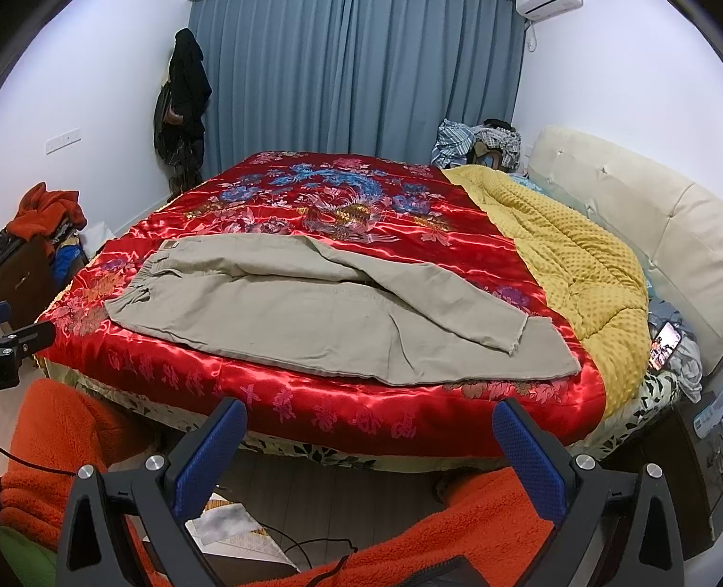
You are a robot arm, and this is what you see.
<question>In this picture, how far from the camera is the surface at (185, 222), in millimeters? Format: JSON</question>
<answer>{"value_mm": 719}</answer>
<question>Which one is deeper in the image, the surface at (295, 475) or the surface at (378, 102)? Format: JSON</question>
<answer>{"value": "surface at (378, 102)"}</answer>
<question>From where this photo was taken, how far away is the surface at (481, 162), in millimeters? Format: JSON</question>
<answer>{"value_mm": 2183}</answer>
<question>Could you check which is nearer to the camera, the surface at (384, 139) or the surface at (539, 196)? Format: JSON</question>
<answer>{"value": "surface at (539, 196)"}</answer>
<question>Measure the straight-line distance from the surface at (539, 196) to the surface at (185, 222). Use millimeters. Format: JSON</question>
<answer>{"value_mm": 1273}</answer>
